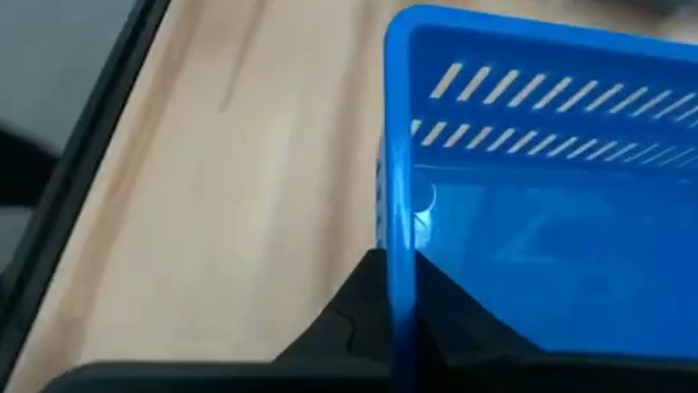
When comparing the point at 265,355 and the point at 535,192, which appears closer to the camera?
the point at 535,192

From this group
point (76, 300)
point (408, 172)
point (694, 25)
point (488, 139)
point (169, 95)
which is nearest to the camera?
point (408, 172)

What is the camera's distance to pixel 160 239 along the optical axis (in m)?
0.24

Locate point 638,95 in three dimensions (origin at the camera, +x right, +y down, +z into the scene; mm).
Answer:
(78, -27, 126)

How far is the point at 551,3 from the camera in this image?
0.38 m

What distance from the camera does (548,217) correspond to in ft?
0.54

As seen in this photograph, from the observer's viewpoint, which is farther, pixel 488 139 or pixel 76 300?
pixel 76 300

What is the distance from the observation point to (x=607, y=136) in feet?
0.49

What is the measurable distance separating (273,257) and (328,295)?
0.03 meters

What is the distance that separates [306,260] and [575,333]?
129mm

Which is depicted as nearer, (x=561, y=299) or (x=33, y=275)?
(x=561, y=299)

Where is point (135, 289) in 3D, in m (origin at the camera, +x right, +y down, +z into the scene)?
(-0.104, 0.045, 0.222)

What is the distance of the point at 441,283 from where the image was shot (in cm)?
8.4

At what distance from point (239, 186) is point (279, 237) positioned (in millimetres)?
38

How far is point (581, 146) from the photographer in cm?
15.4

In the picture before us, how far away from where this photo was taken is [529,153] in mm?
158

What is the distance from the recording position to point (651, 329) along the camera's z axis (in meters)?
0.17

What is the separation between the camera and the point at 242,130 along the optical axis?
0.27 metres

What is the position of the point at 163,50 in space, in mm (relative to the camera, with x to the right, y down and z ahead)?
(-120, -95, 295)

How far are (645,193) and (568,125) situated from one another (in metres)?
0.06

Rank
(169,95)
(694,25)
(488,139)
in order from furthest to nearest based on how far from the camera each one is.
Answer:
(694,25) > (169,95) > (488,139)

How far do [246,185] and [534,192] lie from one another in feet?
0.50

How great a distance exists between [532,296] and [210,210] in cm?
16.4
